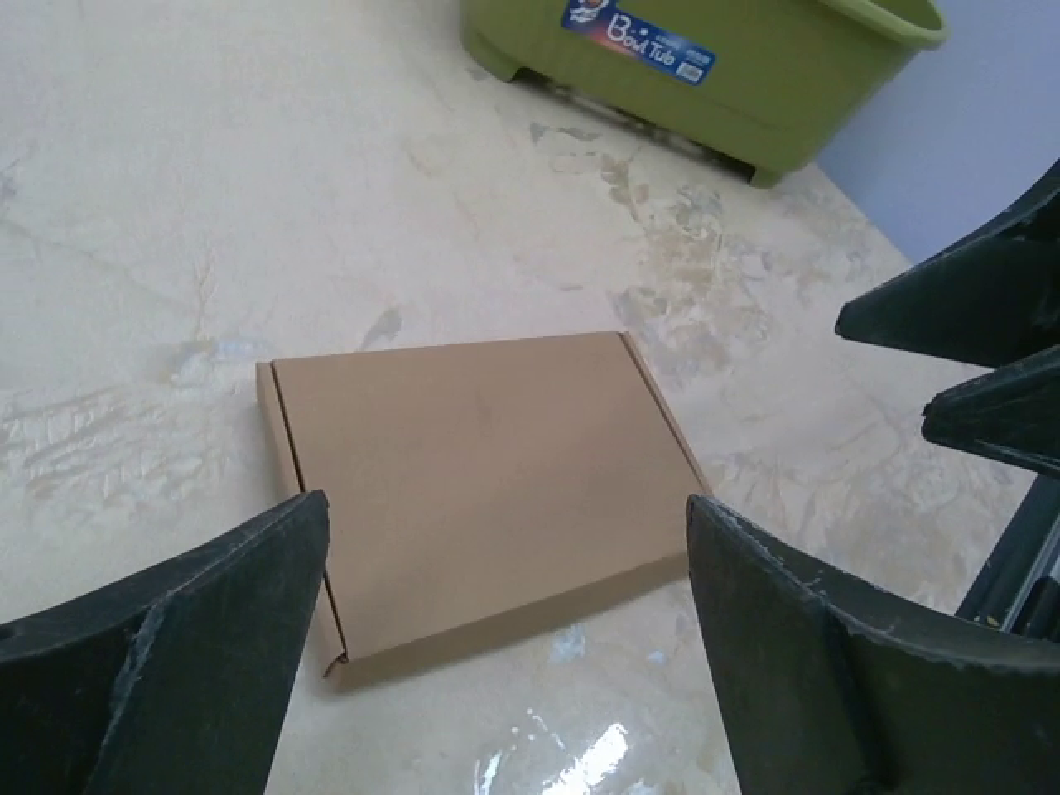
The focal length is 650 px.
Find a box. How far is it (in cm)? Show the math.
Location: (505, 481)
Edge pixels: (459, 346), (528, 634)
Size in the image = sqrt((528 - 459)^2 + (634 - 346)^2) = 296 px
Actual size ≈ 14.0 cm
Depth = focal length * actual size / size in the image = 650 * 14.0 / 296 = 30.7 cm
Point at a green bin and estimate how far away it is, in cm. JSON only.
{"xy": [752, 78], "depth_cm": 49.9}
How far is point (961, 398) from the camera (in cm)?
16.8
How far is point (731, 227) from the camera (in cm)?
54.3
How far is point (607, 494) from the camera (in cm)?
31.2
